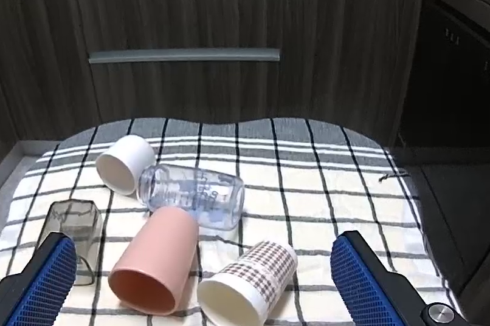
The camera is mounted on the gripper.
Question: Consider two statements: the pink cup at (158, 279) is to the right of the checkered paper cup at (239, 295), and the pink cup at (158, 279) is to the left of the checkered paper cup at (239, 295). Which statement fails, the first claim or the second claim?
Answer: the first claim

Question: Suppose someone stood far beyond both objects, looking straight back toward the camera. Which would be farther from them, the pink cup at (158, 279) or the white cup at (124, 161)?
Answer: the pink cup

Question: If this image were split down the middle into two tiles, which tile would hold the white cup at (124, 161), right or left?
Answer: left

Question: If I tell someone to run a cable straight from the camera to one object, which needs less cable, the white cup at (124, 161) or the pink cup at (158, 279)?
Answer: the pink cup

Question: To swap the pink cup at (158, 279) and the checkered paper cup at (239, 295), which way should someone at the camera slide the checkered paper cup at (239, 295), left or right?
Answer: left

